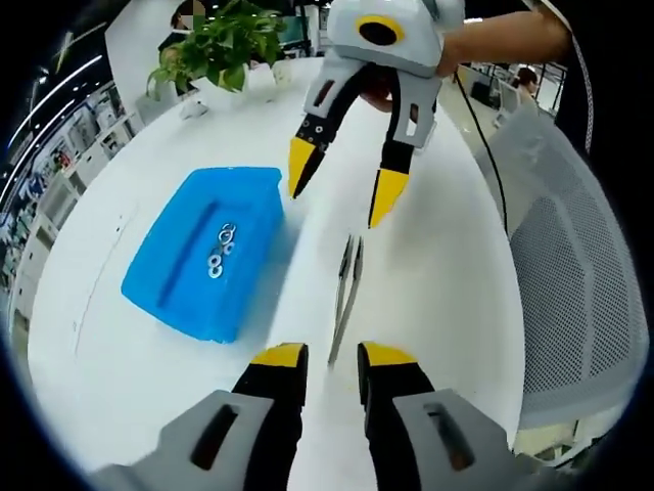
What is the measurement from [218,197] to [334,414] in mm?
260

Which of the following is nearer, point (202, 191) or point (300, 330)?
point (300, 330)

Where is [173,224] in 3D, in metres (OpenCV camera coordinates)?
(-0.172, -0.023, 0.187)

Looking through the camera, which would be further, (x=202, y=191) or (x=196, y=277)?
(x=202, y=191)

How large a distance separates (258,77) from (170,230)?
38.81 inches

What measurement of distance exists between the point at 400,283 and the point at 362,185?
13.4 cm

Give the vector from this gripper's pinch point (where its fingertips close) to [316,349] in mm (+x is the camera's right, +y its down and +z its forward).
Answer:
(-16, 22, 40)

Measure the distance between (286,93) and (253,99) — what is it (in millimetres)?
99

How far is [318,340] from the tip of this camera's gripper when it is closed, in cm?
4.9

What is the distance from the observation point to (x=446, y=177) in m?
0.274

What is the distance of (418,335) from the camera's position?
0.158 meters

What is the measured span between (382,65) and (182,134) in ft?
1.821

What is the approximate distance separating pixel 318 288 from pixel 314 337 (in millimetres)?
42

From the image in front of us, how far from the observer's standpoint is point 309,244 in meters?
0.211

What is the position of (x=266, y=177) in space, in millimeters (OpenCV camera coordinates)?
(-66, -69, 202)

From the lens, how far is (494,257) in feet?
0.645

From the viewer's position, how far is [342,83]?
12.8 centimetres

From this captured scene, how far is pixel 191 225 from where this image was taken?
216mm

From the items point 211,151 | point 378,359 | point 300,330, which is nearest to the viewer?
point 378,359

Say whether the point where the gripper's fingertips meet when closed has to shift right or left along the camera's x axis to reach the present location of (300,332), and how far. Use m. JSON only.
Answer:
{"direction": "left", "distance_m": 0.028}

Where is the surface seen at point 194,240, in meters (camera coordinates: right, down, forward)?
(-0.158, -0.006, 0.213)

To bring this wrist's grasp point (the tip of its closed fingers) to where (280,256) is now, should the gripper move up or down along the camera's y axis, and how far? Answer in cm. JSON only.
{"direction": "up", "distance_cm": 4.9}

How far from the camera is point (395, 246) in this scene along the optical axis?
20.9 cm

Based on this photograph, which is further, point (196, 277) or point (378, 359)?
point (196, 277)

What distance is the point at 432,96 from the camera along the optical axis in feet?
0.378

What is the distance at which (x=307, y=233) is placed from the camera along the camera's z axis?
0.717 feet

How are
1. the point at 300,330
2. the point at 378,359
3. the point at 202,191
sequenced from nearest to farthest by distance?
the point at 378,359 < the point at 300,330 < the point at 202,191
